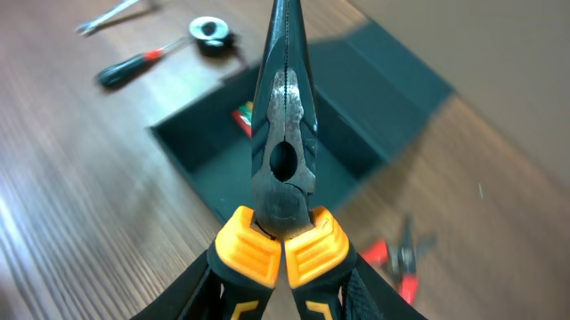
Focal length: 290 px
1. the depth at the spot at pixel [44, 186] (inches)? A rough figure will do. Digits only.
14
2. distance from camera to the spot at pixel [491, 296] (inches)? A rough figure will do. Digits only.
14
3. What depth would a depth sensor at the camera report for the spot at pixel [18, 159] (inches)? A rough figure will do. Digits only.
14
